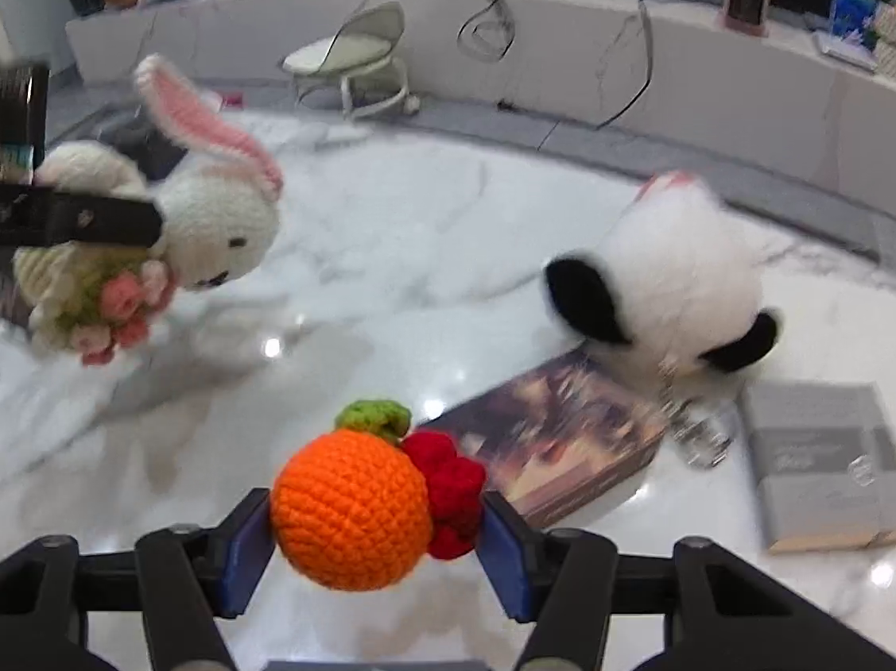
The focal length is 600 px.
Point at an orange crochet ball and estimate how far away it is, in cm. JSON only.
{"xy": [350, 518], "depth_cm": 11.7}
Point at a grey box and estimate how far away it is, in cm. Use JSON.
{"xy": [823, 446], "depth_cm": 20.3}
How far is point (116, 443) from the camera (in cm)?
27.7
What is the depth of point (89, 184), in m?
0.193
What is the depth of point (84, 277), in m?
0.199
